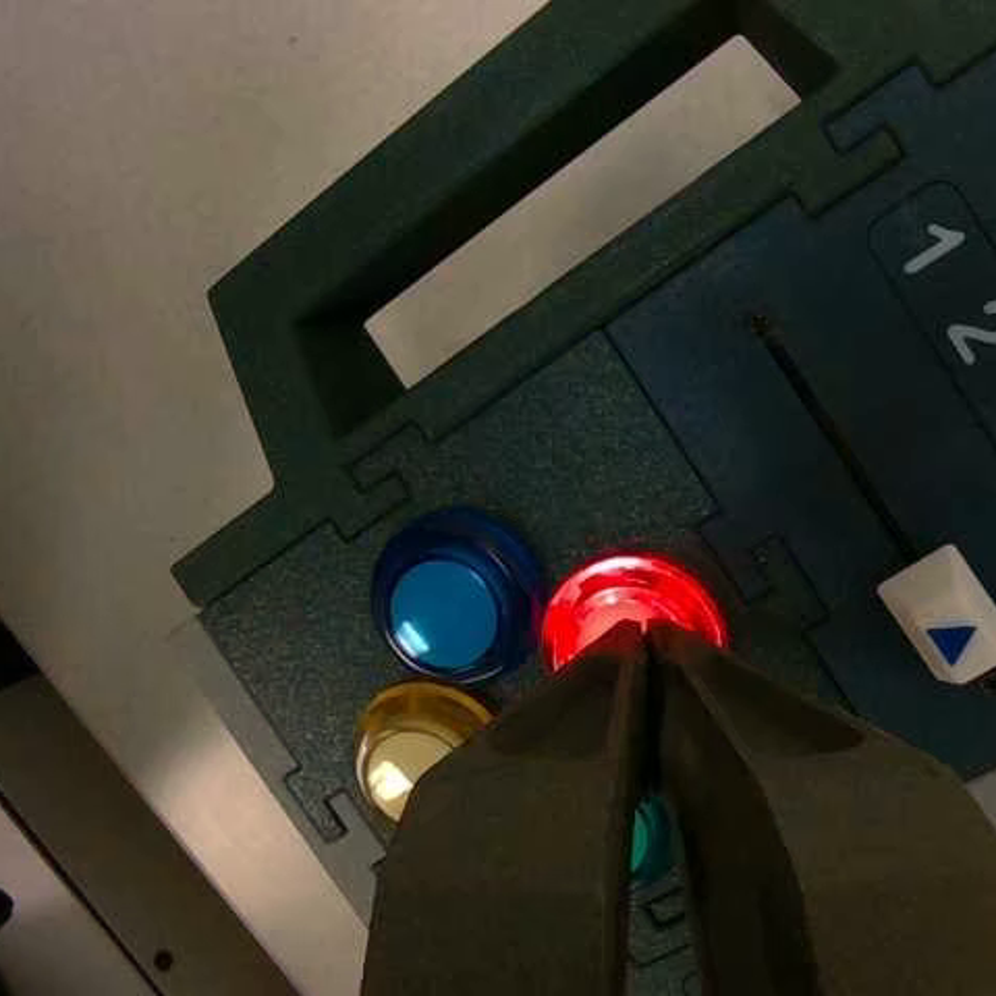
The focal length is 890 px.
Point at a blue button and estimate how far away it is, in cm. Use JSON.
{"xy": [447, 606], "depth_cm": 15.3}
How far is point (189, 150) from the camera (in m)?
0.249
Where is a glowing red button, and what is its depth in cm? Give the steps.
Pixel: (619, 602)
Opposite edges: (542, 619), (710, 594)
Size in the image = √((710 − 542)² + (619 − 594)²) = 170 px
Actual size ≈ 2.9 cm
Depth = focal length × actual size ÷ size in the image = 890 × 2.9 ÷ 170 = 15.2 cm
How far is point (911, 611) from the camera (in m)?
0.134
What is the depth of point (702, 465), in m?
0.148
